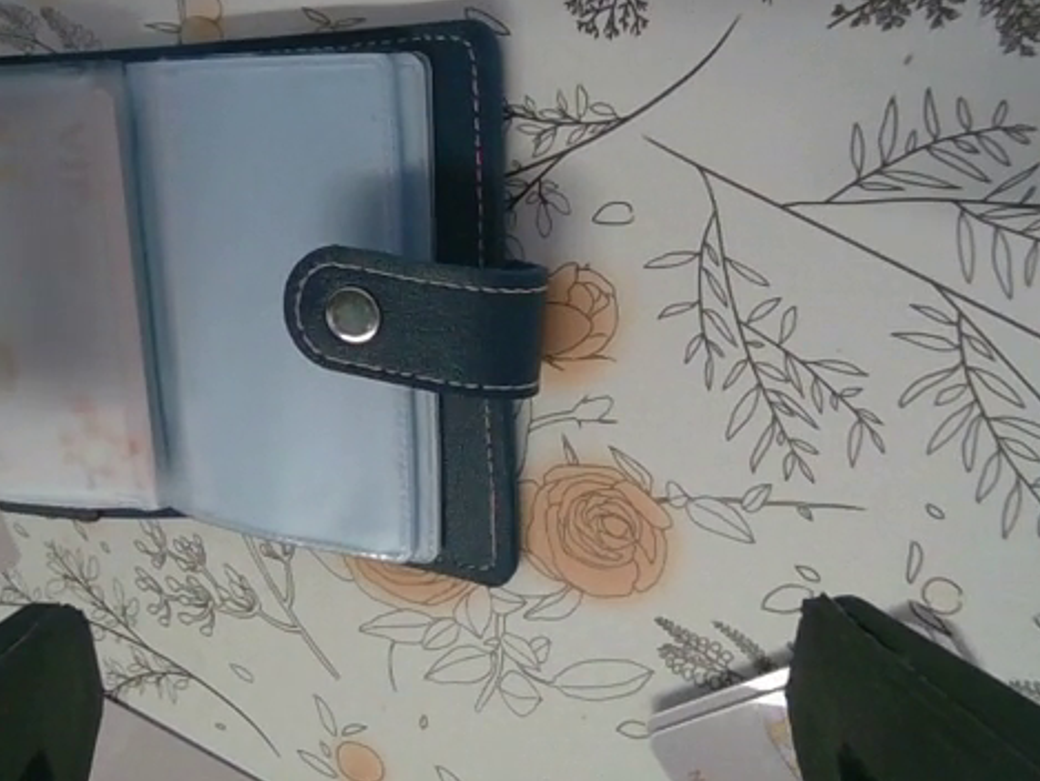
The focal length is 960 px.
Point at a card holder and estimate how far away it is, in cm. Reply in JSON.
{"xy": [225, 307], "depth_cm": 19.0}
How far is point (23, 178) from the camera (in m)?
0.197
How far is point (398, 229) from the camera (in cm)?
16.8
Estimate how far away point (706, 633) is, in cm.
16.7
